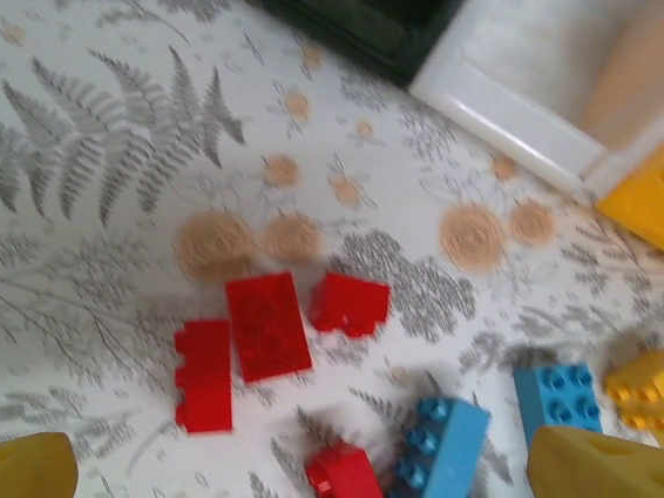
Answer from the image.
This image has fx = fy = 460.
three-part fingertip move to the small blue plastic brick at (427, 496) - Right 0.057 m / down 0.097 m / forward 0.068 m
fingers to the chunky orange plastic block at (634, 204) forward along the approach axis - 0.167 m
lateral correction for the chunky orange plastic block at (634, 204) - Right
